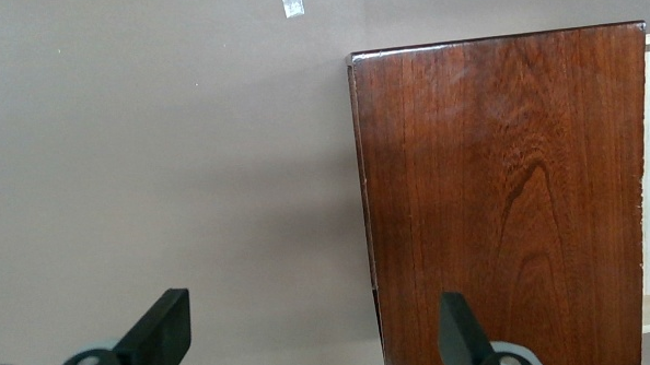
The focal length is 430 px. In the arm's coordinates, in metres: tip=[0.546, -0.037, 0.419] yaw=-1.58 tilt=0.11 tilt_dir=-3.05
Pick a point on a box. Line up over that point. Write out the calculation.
Box: pixel (503, 201)
Going straight down, the gripper lands at: (331, 126)
Error right in the image: about 0.159 m
Error up in the image: about -0.041 m
Image right, in the arm's axes = (cos(yaw), sin(yaw)) = (cos(-1.58), sin(-1.58)) = (-0.009, -1.000)
Image up, in the arm's axes = (-sin(yaw), cos(yaw)) = (1.000, -0.009)
Move = error right * image right + error up * image up = 0.159 * (-0.009, -1.000) + (-0.041) * (1.000, -0.009) = (-0.042, -0.159) m
Goal = tip + move = (0.546, -0.037) + (-0.042, -0.159) = (0.504, -0.196) m
Distance to move = sqrt((-0.042)^2 + (-0.159)^2) = 0.164 m
Lined up before the move (within 0.02 m)? 0.164 >= 0.02, so no
